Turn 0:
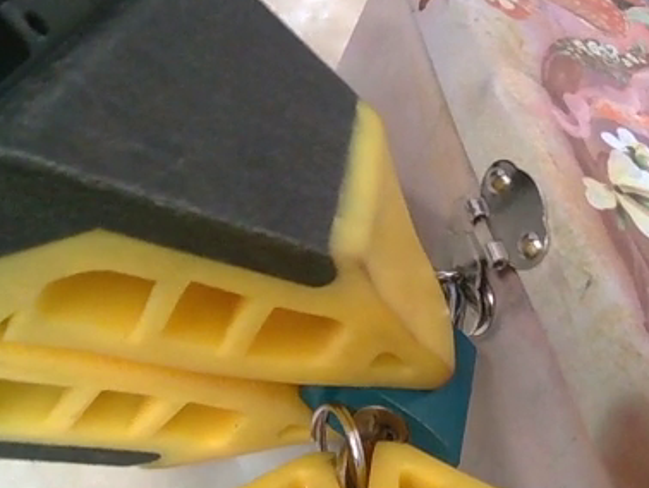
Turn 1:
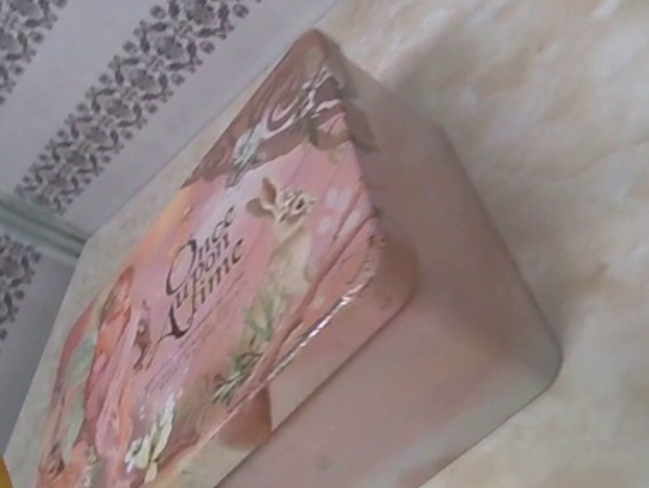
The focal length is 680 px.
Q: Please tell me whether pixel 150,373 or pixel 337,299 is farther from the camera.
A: It's pixel 150,373.
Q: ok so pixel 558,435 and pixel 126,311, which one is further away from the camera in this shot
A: It would be pixel 126,311.
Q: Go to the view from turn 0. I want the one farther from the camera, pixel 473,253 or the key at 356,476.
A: I think pixel 473,253.
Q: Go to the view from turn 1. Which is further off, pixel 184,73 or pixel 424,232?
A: Pixel 184,73, by depth.
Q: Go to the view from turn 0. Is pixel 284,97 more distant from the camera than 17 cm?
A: no
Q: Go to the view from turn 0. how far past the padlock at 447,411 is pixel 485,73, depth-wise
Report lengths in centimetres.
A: Pixel 485,73 sits 3.9 cm further back.
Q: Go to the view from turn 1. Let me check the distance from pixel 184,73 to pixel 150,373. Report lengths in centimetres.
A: About 48.5 cm, straight-line.
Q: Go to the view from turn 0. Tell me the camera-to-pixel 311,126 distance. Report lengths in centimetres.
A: Depth: 8.2 cm.
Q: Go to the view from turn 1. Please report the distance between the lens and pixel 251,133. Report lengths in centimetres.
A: About 30.7 cm.
